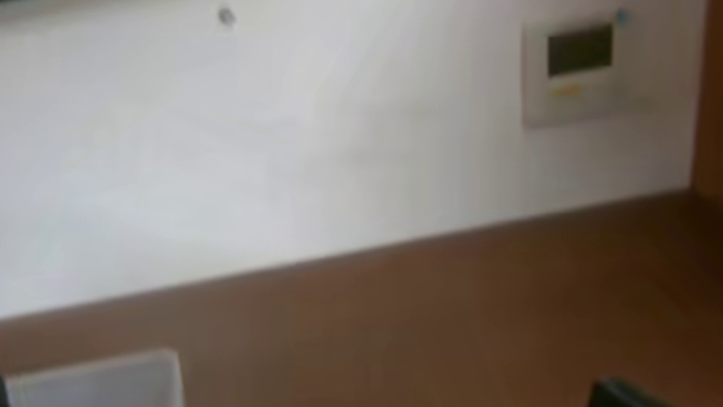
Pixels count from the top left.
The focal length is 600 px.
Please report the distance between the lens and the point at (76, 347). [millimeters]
686 millimeters.
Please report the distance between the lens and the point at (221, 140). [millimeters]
714 millimeters.
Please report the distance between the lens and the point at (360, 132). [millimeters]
742 millimeters.
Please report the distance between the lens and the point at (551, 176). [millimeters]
817 millimeters.
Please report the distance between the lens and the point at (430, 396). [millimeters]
567 millimeters.
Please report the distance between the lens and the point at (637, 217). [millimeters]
809 millimeters.
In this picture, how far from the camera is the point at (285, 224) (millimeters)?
776 millimeters.
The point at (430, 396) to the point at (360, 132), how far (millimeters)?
326 millimeters.
